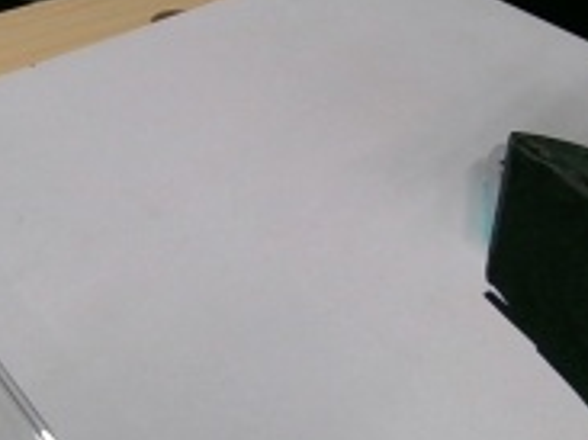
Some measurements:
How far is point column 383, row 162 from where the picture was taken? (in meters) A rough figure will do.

~0.42 meters

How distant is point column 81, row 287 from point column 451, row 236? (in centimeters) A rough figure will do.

~19 centimeters

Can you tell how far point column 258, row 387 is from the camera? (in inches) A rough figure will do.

~11 inches

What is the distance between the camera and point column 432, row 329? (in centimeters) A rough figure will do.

~33 centimeters

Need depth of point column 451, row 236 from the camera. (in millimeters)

~383 millimeters

